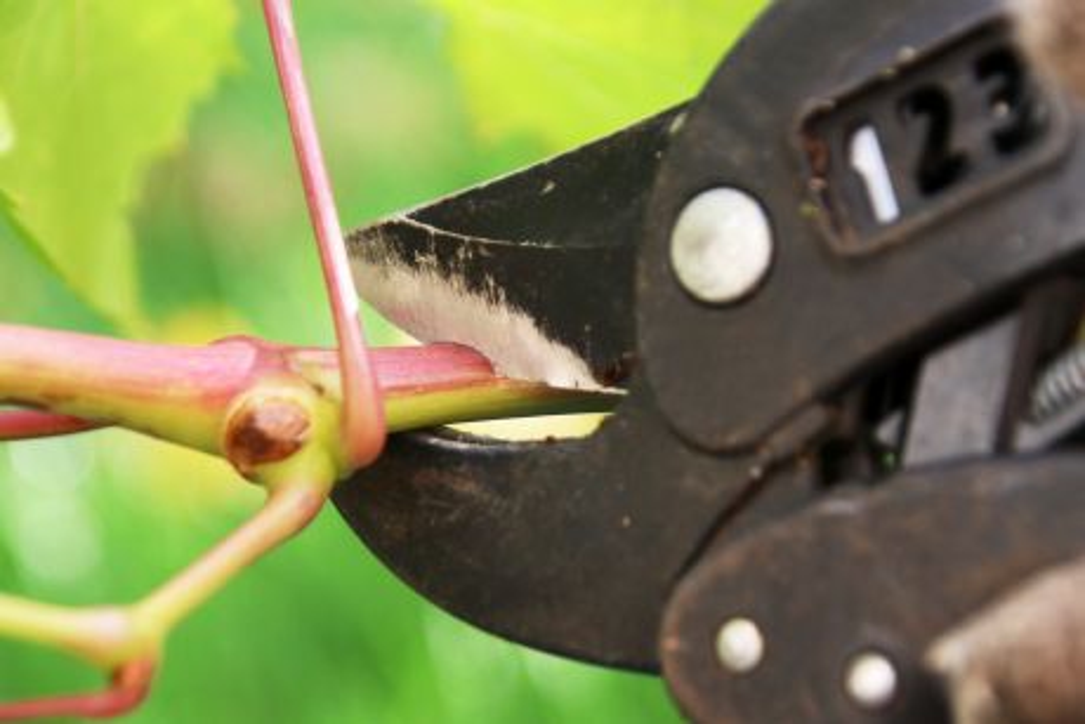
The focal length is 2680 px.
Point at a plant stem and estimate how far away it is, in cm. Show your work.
Position in the image: (234, 553)
Edges: (147, 621), (329, 484)
Size in the image = √((329 − 147)² + (621 − 484)²) = 228 px
True size ≈ 2.1 cm
Distance = focal length × true size ÷ size in the image = 2680 × 2.1 ÷ 228 = 24.7 cm
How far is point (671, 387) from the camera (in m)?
0.25
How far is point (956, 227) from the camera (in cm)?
23.4
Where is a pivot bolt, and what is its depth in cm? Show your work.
Position in the image: (720, 246)
Edges: (708, 303), (734, 189)
Size in the image = √((734 − 708)² + (303 − 189)²) = 117 px
True size ≈ 1.1 cm
Distance = focal length × true size ÷ size in the image = 2680 × 1.1 ÷ 117 = 25.2 cm
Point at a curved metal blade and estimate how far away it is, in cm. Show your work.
Position in the image: (527, 262)
Edges: (378, 310), (640, 222)
Size in the image = √((640 − 378)² + (310 − 222)²) = 276 px
True size ≈ 2.8 cm
Distance = focal length × true size ÷ size in the image = 2680 × 2.8 ÷ 276 = 27.2 cm
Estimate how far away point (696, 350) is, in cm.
24.7
